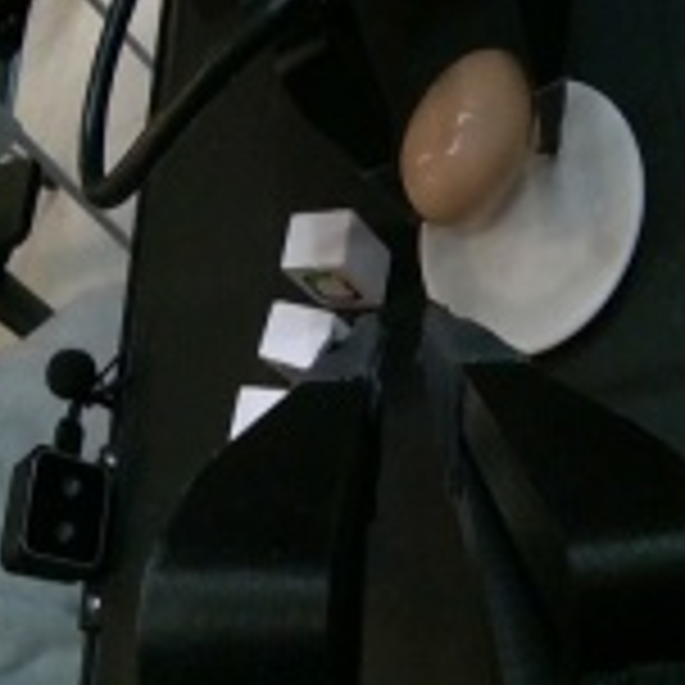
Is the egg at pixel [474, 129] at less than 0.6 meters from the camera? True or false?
true
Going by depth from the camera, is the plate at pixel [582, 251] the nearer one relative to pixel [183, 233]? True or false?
true
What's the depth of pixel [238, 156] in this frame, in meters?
0.439 meters
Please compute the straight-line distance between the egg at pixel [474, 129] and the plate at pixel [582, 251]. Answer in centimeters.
6.8 centimeters
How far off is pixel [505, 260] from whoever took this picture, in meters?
0.302 meters
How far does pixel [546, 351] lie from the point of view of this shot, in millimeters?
284 millimeters
